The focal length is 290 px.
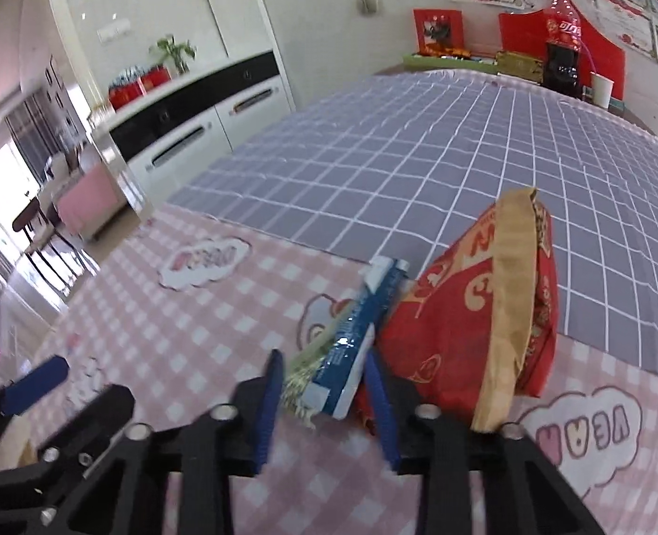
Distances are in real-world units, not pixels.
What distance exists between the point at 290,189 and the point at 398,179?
10.5 cm

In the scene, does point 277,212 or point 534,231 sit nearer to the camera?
point 534,231

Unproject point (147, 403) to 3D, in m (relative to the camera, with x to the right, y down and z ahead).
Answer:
(-0.119, 0.088, 0.148)

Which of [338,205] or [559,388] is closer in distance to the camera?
[559,388]

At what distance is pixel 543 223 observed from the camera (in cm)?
10.3

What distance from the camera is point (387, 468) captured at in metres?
0.106

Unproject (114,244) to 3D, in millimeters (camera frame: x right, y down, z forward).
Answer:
(-1761, -219, 1914)

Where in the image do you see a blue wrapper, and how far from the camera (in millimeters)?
(358, 336), 138 millimeters

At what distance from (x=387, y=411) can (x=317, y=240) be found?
0.514ft

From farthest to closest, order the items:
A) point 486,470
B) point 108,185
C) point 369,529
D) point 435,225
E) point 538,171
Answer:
point 108,185, point 538,171, point 435,225, point 369,529, point 486,470

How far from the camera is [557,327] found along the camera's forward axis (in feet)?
0.425

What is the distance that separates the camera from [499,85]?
473 millimetres

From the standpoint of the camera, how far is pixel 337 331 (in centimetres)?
14.5

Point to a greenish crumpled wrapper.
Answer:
[301,389]

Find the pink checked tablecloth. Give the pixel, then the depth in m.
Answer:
[206,327], 0.183 m

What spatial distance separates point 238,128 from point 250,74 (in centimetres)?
28.1

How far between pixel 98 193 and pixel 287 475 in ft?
9.287

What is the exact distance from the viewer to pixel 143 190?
873 mm

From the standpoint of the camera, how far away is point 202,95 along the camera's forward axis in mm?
934

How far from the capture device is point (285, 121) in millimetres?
448
